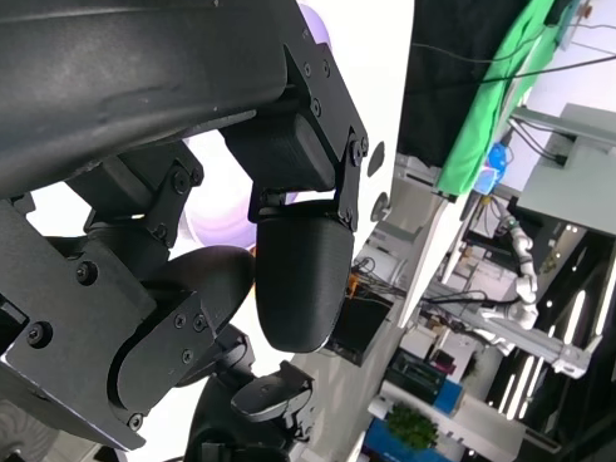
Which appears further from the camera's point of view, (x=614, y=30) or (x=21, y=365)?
(x=614, y=30)

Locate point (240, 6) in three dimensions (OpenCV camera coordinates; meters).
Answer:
(-0.012, -0.038, 0.084)

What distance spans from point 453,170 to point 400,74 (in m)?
0.46

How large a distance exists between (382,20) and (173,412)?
0.48 m

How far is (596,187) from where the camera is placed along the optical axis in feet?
4.76

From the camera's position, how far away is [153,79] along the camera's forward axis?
0.07 metres

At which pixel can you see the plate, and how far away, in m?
[220, 196], 0.398 m

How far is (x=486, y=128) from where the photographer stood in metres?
1.02

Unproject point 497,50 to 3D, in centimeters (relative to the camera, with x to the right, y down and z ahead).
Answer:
(33.7, -32.1, 88.8)

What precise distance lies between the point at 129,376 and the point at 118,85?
2.13 inches

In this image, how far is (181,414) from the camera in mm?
532

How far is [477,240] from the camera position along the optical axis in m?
3.04

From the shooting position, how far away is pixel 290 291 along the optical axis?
0.431 ft

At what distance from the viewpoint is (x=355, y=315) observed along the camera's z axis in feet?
10.06

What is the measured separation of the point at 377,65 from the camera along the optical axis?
60.3 cm

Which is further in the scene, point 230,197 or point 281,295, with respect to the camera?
point 230,197

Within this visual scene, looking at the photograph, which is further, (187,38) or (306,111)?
(306,111)

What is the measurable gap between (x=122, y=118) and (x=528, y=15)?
92.6 centimetres
